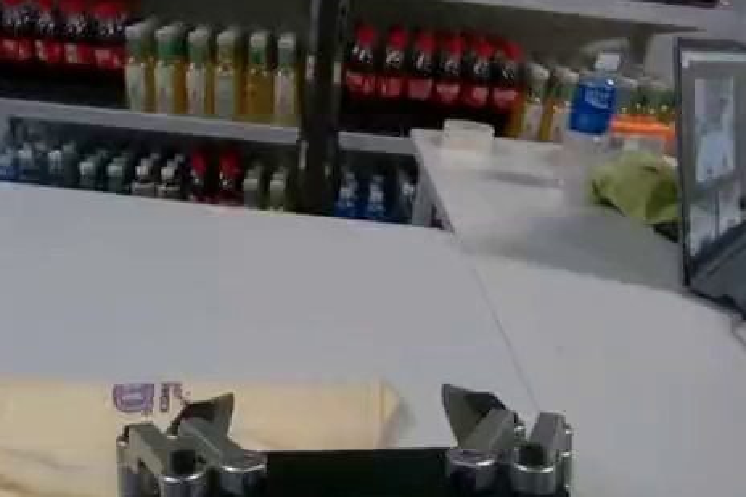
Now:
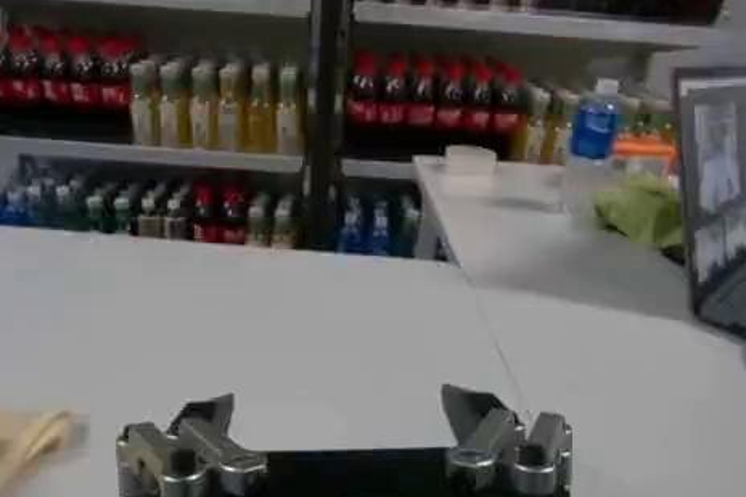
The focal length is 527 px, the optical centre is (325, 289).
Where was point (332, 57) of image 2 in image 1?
[331, 27]
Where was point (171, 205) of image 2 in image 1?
[165, 173]
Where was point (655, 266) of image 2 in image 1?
[647, 240]
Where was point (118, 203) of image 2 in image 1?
[111, 170]
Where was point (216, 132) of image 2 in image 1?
[212, 100]
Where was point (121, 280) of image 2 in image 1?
[119, 237]
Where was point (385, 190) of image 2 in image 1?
[381, 165]
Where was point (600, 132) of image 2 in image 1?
[599, 108]
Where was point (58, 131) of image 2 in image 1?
[51, 93]
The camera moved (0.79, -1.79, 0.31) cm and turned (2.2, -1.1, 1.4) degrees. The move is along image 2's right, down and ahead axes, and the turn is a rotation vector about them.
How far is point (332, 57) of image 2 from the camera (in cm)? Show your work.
Same point in image 1: (331, 27)
Lens distortion: small
With the camera's turn undone = (331, 27) rotated by (-2.2, 1.1, -1.4) degrees = (335, 52)
Shift in y = 52 - 57 = -5 px, too small to triangulate
Estimated depth ~ 112.8 cm
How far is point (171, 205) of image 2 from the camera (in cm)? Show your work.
Same point in image 1: (165, 173)
Lens distortion: small
With the camera's turn undone = (165, 173) rotated by (-2.2, 1.1, -1.4) degrees = (175, 198)
Shift in y = 198 - 205 = -7 px, too small to triangulate
Estimated depth ~ 137.2 cm
